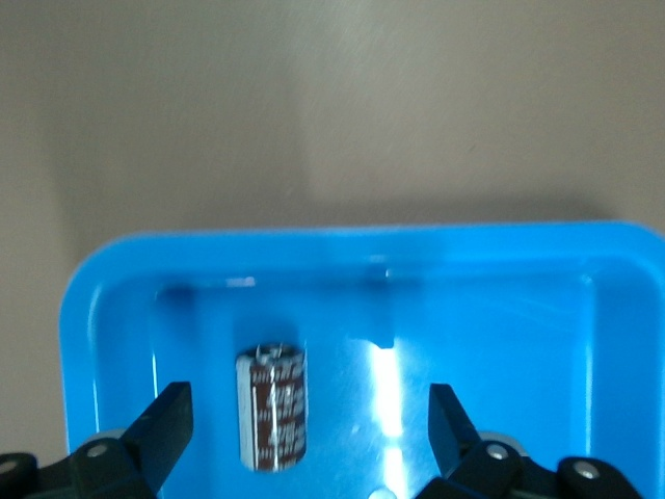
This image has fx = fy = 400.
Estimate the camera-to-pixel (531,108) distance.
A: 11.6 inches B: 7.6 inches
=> B
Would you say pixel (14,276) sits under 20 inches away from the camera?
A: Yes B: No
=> A
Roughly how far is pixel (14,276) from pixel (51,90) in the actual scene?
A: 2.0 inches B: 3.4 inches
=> B
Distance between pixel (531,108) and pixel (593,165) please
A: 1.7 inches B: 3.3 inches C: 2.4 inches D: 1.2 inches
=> A
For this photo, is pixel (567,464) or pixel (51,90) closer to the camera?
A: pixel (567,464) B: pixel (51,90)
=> A
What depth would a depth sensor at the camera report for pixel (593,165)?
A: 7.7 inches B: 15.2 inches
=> A
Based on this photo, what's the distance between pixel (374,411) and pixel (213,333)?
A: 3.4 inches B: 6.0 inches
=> A
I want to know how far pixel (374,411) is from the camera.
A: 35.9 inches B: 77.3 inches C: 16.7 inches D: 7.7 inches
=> D
